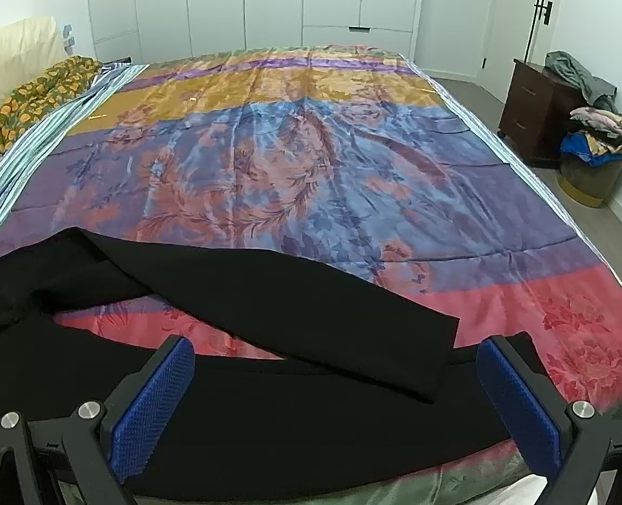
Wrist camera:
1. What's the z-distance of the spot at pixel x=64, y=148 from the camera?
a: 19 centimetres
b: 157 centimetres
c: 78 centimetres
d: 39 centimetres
c: 78 centimetres
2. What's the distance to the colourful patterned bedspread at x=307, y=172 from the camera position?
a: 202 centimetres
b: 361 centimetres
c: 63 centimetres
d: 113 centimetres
c: 63 centimetres
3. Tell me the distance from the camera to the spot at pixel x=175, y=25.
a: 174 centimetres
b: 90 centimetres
a: 174 centimetres
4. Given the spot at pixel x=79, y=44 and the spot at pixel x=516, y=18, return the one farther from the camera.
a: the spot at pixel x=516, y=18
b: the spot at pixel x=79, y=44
a: the spot at pixel x=516, y=18
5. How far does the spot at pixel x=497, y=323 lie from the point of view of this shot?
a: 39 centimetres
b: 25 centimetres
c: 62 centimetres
a: 39 centimetres
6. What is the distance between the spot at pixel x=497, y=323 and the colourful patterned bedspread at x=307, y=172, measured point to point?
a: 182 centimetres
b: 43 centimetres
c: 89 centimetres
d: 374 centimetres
b: 43 centimetres
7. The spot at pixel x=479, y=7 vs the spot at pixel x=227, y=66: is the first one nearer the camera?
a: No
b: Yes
a: No
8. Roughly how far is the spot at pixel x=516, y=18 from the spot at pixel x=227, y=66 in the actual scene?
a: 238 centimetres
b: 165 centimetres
a: 238 centimetres
